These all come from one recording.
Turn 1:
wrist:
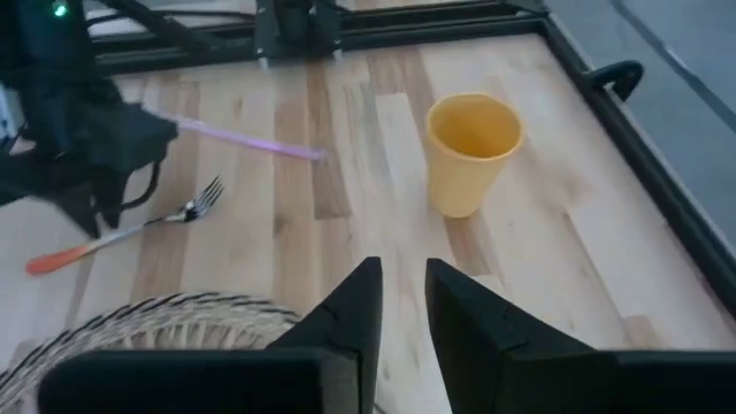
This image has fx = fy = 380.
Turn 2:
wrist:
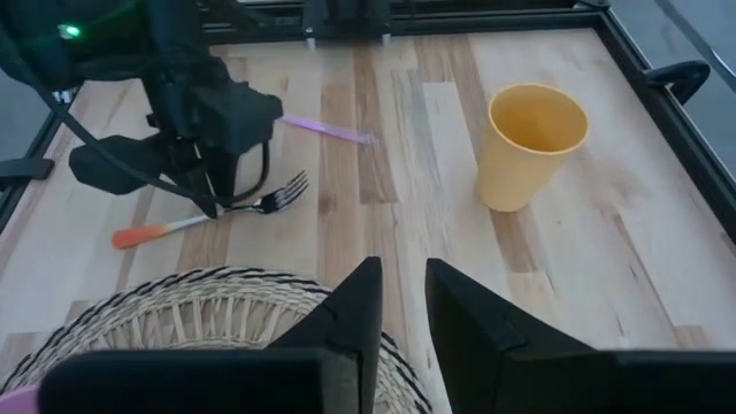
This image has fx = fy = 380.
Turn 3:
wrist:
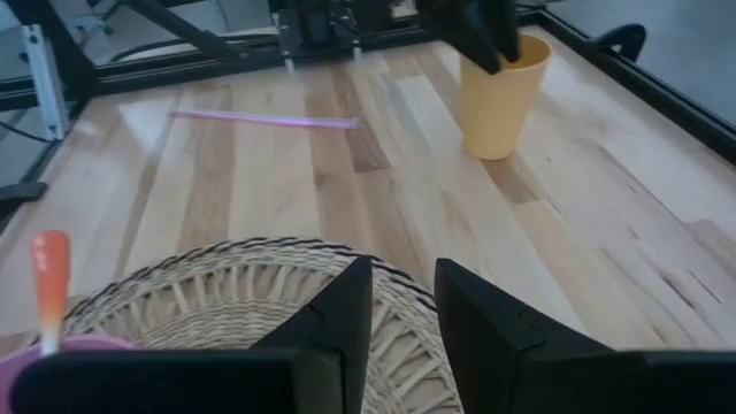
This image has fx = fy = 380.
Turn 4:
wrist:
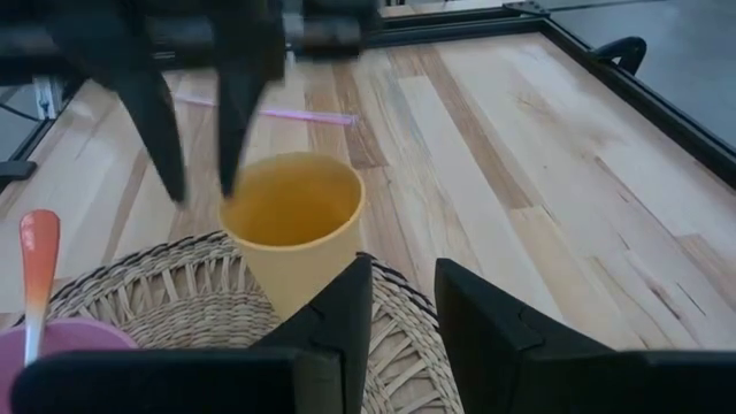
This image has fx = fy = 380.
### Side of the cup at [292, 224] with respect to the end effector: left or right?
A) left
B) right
A)

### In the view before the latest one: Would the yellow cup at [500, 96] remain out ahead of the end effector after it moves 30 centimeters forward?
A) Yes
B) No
B)

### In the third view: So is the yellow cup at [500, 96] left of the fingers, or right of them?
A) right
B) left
A)

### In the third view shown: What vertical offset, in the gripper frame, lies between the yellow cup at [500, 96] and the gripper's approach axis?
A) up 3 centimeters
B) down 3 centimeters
A)

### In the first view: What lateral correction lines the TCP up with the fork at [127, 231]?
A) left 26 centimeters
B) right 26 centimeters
A)

